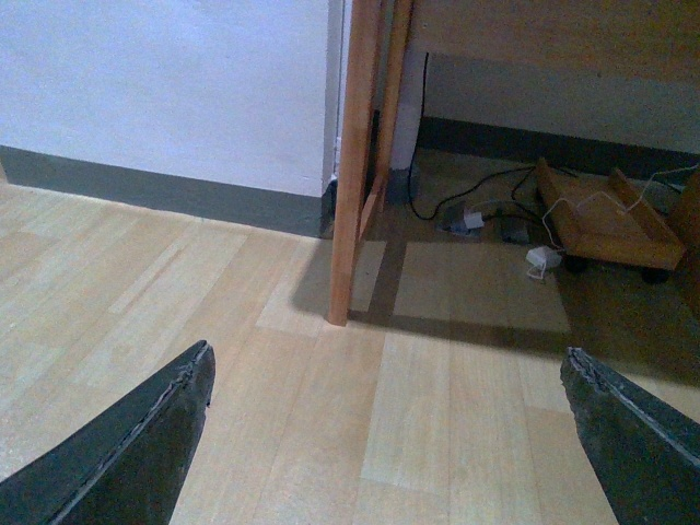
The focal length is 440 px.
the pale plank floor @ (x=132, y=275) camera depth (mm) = 938
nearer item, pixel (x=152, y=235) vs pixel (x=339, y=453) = pixel (x=339, y=453)
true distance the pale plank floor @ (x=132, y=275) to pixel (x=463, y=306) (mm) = 715
